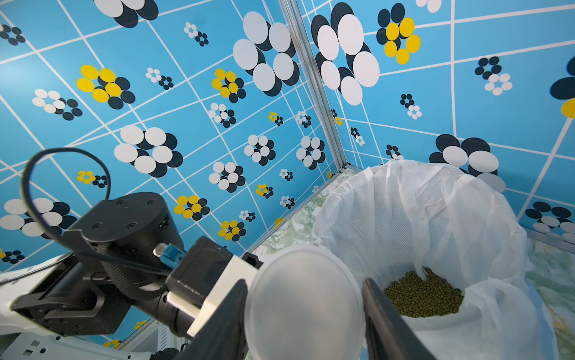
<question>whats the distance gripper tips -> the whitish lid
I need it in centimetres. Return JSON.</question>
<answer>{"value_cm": 1.1}</answer>
